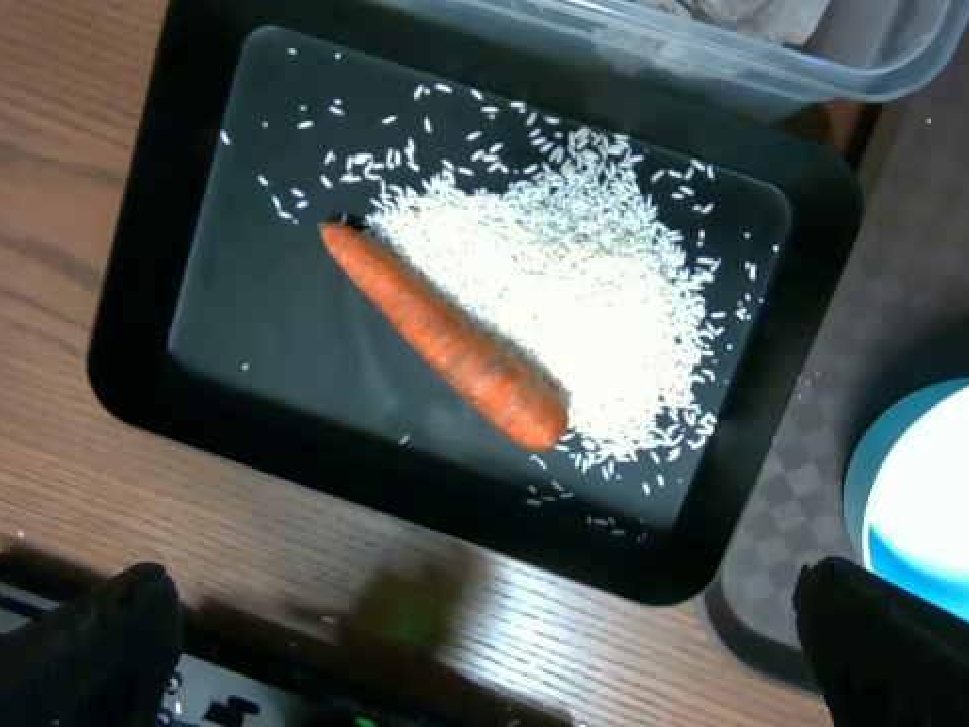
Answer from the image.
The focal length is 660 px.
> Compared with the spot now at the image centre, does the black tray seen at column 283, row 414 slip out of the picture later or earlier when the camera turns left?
later
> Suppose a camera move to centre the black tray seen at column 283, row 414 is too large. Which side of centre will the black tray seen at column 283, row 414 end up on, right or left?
right
